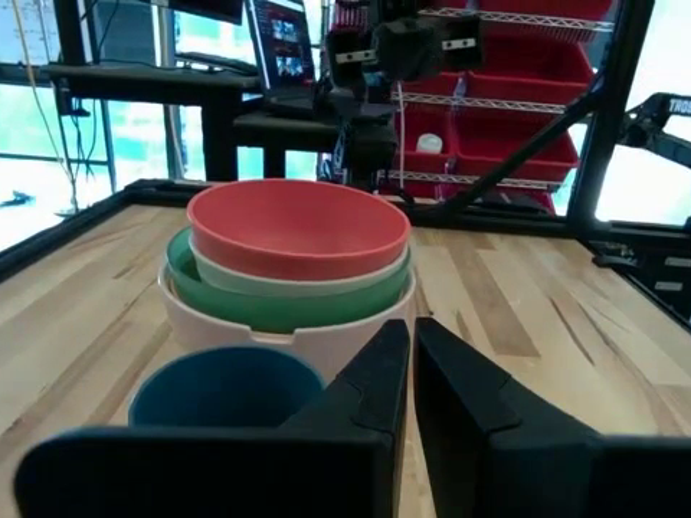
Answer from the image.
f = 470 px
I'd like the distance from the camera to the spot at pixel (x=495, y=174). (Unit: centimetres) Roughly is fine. ~66 centimetres
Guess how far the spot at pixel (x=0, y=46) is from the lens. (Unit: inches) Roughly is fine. ~83 inches
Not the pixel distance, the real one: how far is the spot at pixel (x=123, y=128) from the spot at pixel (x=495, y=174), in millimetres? ~2627 millimetres
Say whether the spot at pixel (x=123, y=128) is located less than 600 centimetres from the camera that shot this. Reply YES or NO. YES
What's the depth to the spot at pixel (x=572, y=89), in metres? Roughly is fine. ~1.18 metres
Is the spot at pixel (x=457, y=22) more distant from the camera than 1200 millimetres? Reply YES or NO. NO
